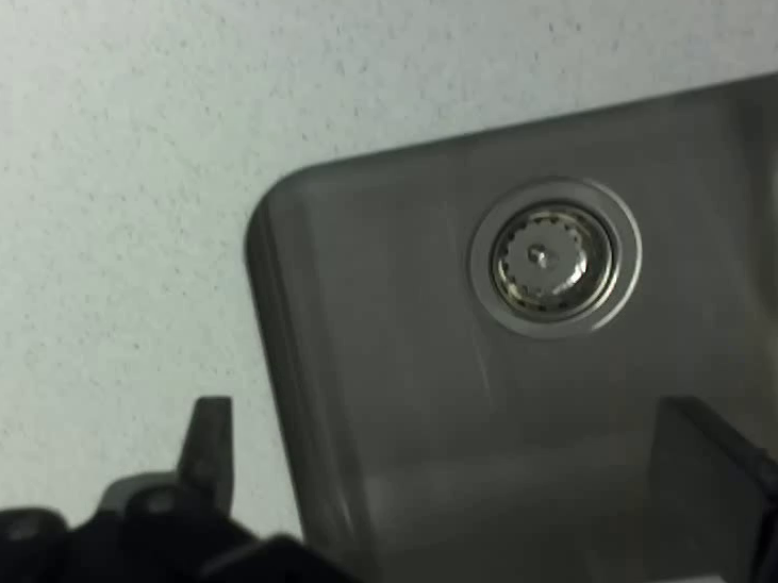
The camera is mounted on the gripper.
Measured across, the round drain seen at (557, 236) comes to 11.7 cm.
